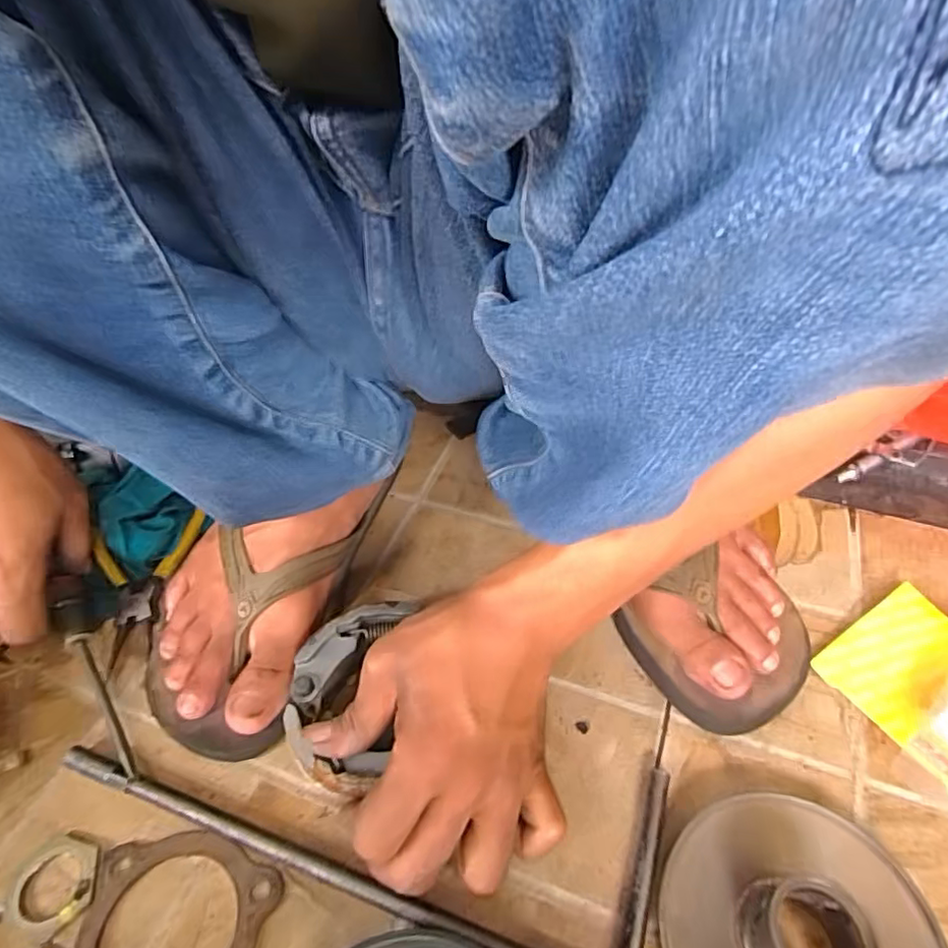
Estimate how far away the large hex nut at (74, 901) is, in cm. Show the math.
Edges: (93, 842), (18, 932)
Actual size ≈ 5.7 cm
Size in pixels = √((93 − 18)² + (932 − 842)²) = 117 px
Focal length ≈ 620 px
Distance = focal length × actual size / size in pixels = 620 × 5.7 / 117 = 30.2 cm
